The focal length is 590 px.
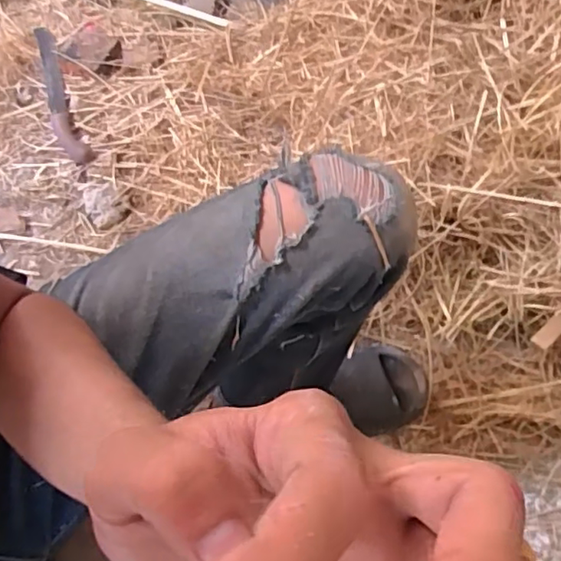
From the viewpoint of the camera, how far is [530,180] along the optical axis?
0.738 metres

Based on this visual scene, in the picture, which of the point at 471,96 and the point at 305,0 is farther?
the point at 305,0

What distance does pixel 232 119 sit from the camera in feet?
3.474

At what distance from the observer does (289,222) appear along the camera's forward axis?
16.87 inches

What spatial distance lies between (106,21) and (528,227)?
3.164ft

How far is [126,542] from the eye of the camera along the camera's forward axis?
0.177 meters

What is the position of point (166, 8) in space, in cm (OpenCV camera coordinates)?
(-24.2, -57.9, 122.4)

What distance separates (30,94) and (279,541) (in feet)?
3.922

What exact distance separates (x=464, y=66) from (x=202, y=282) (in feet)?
1.614

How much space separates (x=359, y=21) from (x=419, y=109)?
223 mm

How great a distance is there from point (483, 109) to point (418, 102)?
86mm

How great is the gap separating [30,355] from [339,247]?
21.7cm

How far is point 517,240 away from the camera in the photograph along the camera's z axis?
2.578 feet

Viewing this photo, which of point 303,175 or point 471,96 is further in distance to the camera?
point 471,96

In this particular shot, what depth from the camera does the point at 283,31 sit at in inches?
39.91

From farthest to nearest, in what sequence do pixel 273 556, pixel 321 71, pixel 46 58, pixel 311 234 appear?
pixel 46 58, pixel 321 71, pixel 311 234, pixel 273 556

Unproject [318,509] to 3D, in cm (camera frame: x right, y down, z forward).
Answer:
(0.8, 5.2, 13.8)

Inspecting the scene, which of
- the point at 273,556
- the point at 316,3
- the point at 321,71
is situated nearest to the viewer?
the point at 273,556

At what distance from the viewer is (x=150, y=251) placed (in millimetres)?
476

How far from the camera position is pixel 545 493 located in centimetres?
85.0

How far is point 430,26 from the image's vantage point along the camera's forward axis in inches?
31.51

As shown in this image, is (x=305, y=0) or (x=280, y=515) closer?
(x=280, y=515)

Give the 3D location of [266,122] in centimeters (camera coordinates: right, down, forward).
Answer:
(-2.5, -27.7, 102.2)
